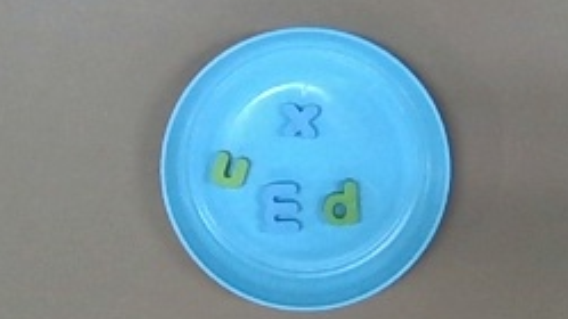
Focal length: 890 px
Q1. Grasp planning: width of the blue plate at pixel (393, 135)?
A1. It's about 20.1 centimeters across.

